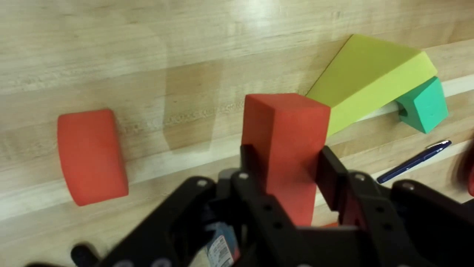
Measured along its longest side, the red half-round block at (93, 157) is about 7.2 cm.
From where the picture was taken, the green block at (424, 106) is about 30.8 cm away.
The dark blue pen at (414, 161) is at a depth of 42.6 cm.
